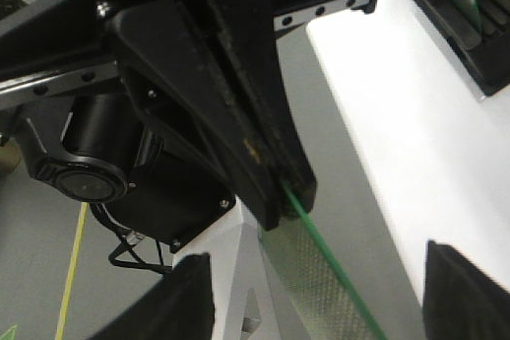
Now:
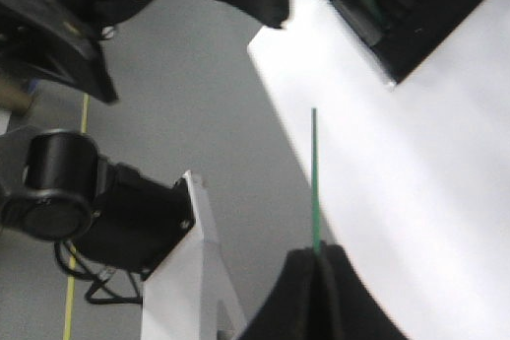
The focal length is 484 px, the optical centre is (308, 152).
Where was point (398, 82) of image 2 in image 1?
[490, 93]
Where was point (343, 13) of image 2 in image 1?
[425, 8]
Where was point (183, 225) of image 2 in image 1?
[223, 204]
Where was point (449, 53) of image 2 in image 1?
out of view
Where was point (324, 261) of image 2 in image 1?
on the gripper
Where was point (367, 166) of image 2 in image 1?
[441, 179]
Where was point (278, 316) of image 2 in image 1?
on the gripper
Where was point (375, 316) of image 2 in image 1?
on the gripper
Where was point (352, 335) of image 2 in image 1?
on the gripper
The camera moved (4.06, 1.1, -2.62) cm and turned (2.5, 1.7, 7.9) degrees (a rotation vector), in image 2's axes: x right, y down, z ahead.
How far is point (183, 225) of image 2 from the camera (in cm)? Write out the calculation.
In image 1: (223, 204)
Lens distortion: small
With the camera's turn undone = (223, 204) rotated by (-2.5, -1.7, -7.9) degrees = (217, 238)
Parallax in x = 217 − 183 = 34 px
Pixels from centre = 217 − 308 = -91 px
Depth = (focal length × move right − pixels from centre × move ahead) ÷ parallax = (484 × 4.06 − (-91) × (-2.62)) ÷ 34 = (1965.04 − 238.42) ÷ 34 = 1726.62 ÷ 34 = 50.8 cm
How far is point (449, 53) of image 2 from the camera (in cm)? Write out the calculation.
In image 1: out of view, so can't triangulate
Depth by eye ≈ 35.5 cm
